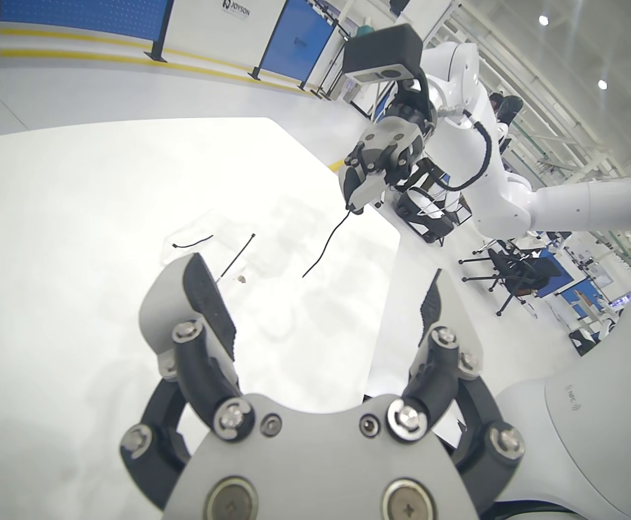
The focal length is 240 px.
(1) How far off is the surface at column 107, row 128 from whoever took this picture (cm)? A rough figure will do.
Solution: 36 centimeters
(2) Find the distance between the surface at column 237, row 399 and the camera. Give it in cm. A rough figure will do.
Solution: 6 centimeters
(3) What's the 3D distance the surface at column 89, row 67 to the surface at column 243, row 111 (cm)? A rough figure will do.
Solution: 110 centimeters
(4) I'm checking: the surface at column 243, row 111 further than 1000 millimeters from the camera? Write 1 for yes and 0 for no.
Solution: 1
